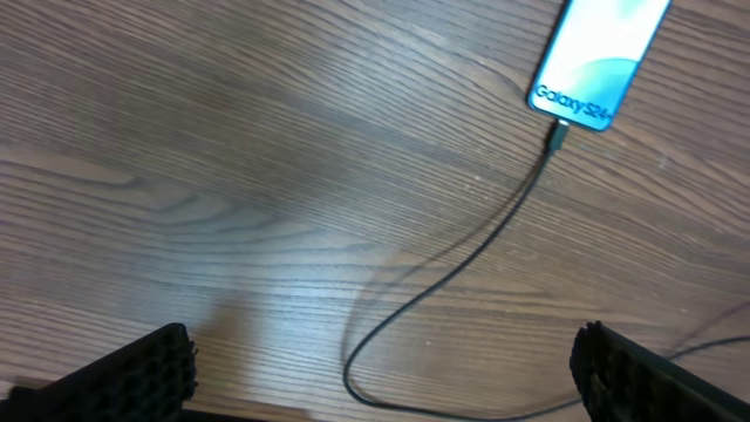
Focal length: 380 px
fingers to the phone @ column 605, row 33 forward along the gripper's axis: 9.1 inches
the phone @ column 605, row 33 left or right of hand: right
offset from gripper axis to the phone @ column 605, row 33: right: 6.5 inches / up: 2.7 inches
